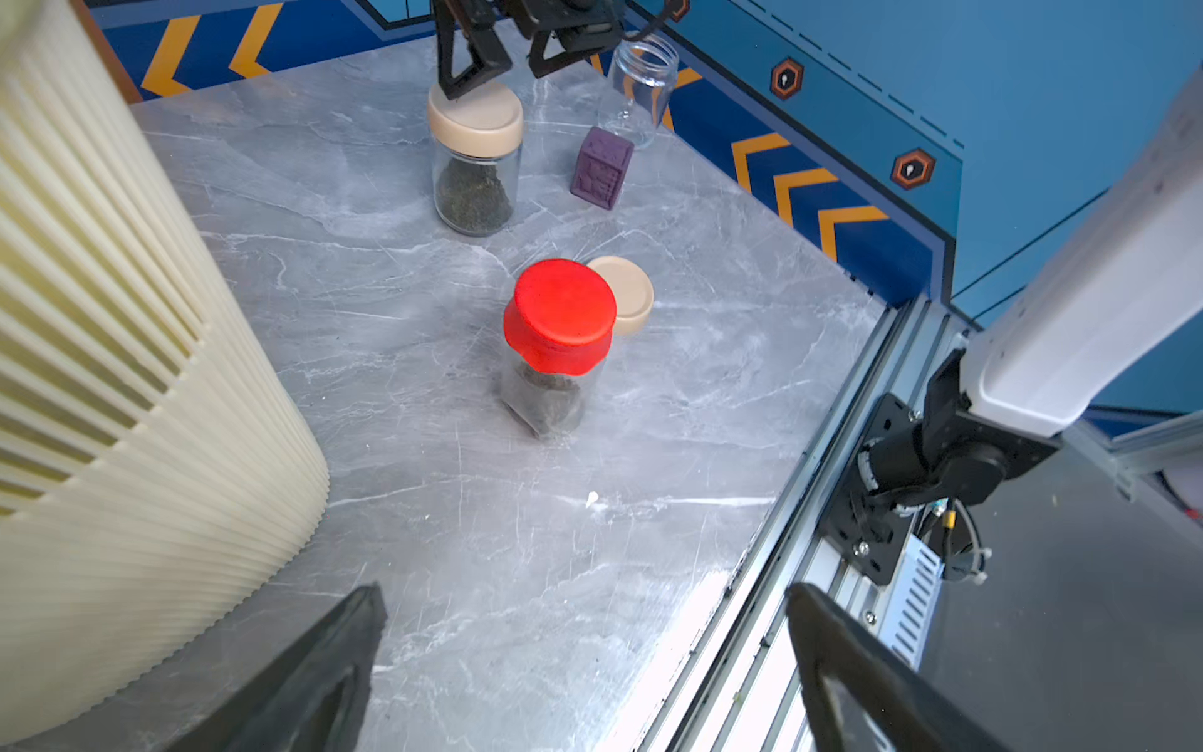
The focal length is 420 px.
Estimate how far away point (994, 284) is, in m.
0.519
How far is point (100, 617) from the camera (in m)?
0.156
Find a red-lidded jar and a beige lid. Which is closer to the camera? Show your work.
Red-lidded jar: pixel (561, 311), depth ≈ 25.3 cm
Beige lid: pixel (473, 123), depth ≈ 35.0 cm
Compare the depths: 25.3 < 35.0
Closer: red-lidded jar
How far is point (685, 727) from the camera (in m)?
0.287
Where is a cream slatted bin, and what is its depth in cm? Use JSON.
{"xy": [165, 484], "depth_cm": 13.9}
